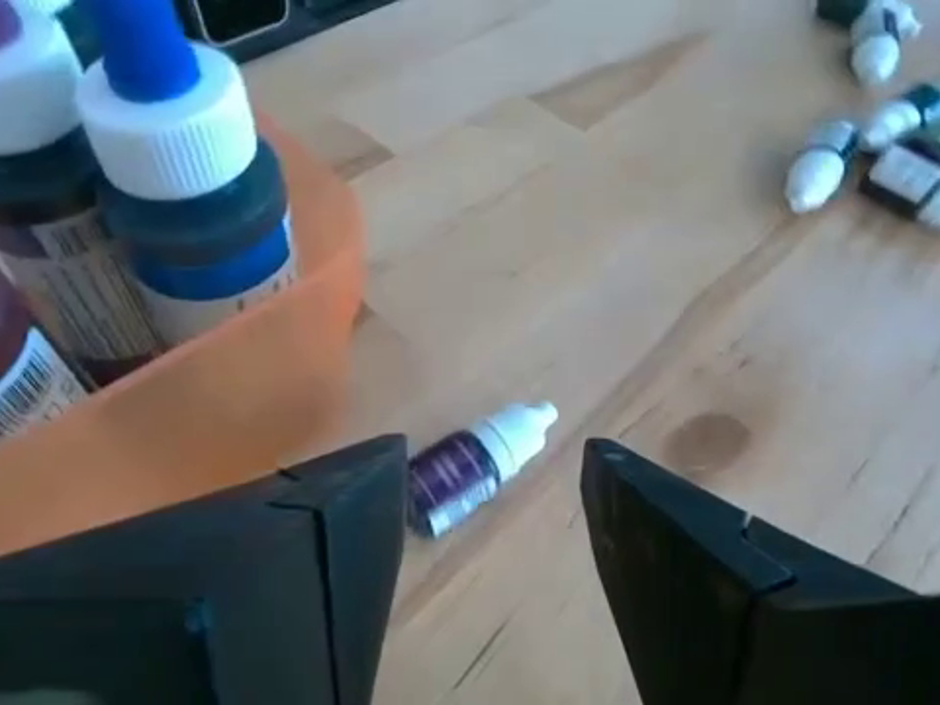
Want the small bottle at column 911, row 185 closer to the image centre? Push it from which side, right or left?
1. left
2. right
2.
Would a gripper nudging the orange tray at column 224, row 410 straight to the image's vertical midline push it right or left?
1. right
2. left
1.
